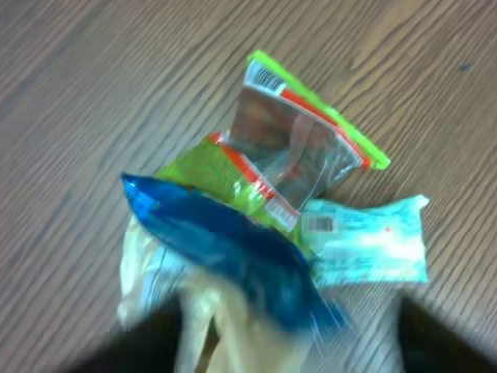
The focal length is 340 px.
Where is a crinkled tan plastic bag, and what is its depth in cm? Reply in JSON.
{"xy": [145, 273], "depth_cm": 26.0}
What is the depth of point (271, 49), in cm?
30.8
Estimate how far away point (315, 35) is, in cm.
31.4
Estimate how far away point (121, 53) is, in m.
0.291
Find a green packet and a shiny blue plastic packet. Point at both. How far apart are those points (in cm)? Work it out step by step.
Green packet: pixel (263, 165), depth ≈ 25.9 cm
Shiny blue plastic packet: pixel (242, 252), depth ≈ 25.7 cm
Gap in the image plane ≈ 6.8 cm
Depth gap = 25.9 − 25.7 = 0.2 cm
Distance = √(gap in the image plane² + depth gap²) = √(6.8² + 0.2²) = 6.8 cm
